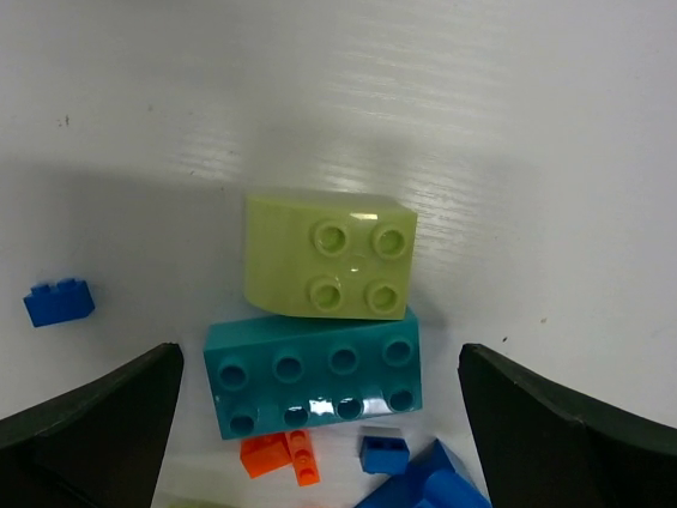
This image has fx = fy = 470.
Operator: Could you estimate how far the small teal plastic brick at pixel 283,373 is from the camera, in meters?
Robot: 0.137 meters from the camera.
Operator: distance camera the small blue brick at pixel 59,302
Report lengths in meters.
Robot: That's 0.137 meters.
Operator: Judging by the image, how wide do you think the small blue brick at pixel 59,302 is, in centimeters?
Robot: Probably around 1.1 centimeters.
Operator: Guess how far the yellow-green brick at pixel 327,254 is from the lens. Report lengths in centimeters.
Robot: I'd estimate 12.6 centimeters.
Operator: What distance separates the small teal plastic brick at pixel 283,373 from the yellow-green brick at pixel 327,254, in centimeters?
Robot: Best guess: 3.8 centimeters.
